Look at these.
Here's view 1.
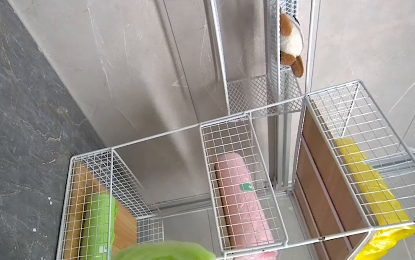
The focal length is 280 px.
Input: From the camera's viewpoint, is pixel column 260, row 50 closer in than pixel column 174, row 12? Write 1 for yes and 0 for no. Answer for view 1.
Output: 0
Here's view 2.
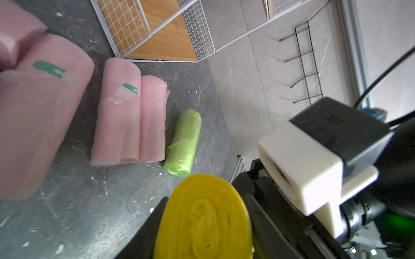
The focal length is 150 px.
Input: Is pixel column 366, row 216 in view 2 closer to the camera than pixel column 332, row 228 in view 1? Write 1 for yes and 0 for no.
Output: 1
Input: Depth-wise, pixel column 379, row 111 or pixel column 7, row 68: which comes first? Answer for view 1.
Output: Pixel column 7, row 68
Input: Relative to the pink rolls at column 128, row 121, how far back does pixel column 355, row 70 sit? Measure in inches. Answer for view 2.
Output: About 10.7 inches
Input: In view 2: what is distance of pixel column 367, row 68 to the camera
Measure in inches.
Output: About 18.2 inches
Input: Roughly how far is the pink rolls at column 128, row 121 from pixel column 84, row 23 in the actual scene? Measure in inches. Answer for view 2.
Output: About 6.1 inches
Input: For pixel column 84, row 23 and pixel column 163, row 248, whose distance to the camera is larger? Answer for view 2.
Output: Pixel column 84, row 23
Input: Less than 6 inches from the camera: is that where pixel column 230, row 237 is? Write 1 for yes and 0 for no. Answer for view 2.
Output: 1
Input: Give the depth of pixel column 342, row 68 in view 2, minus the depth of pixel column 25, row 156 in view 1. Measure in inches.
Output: 5.4 inches
